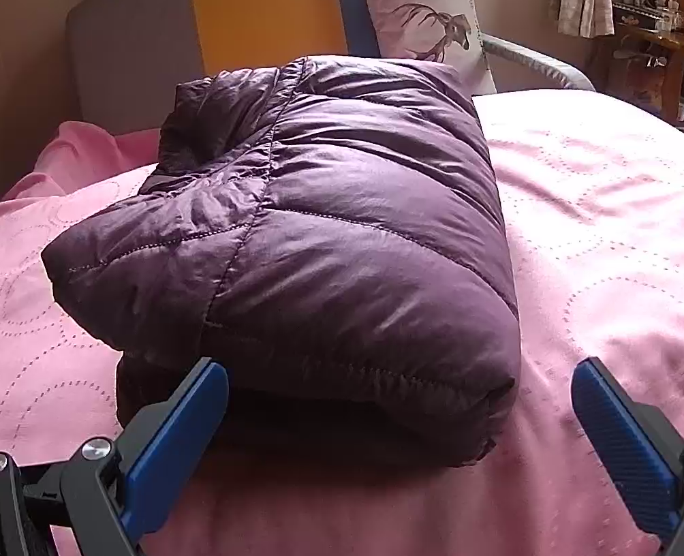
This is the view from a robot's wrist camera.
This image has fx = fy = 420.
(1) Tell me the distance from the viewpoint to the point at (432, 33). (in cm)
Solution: 84.9 centimetres
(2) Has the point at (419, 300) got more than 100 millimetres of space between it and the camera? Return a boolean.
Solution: true
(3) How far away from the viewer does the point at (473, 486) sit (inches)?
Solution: 6.9 inches
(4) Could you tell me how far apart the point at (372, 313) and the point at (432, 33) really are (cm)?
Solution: 94.4 centimetres
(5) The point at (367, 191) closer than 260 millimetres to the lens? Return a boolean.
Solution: true
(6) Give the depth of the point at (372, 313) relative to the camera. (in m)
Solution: 0.143 metres
